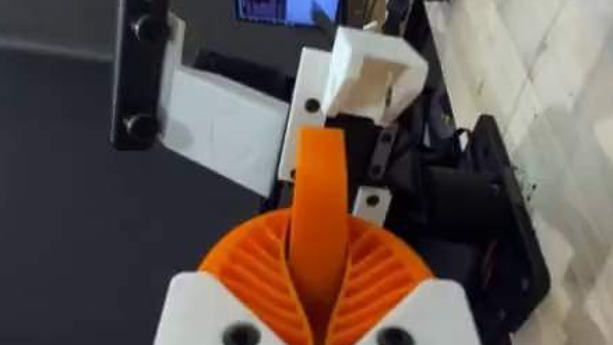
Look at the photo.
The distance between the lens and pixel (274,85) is 0.35 metres.
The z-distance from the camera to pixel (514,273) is 0.39 metres.
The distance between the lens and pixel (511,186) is 0.42 metres.
